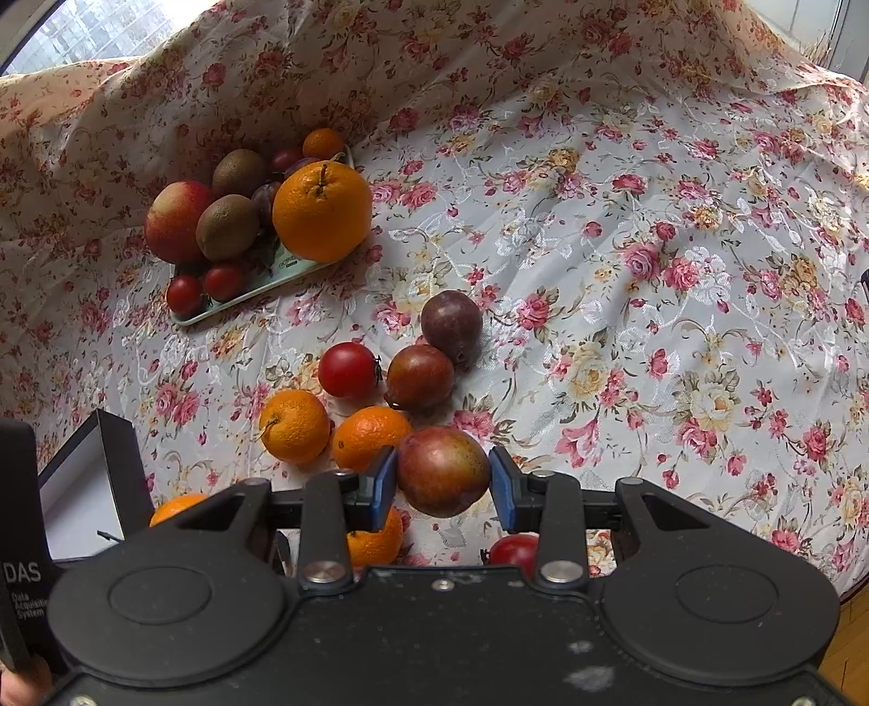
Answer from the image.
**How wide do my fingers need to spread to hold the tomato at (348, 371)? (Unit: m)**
Somewhere near 0.036 m.

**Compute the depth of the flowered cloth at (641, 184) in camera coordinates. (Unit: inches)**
Roughly 10.1 in.

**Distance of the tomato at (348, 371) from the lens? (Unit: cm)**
Looks like 21.7 cm.

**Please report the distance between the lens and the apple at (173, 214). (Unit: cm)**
The apple at (173, 214) sits about 24.9 cm away.

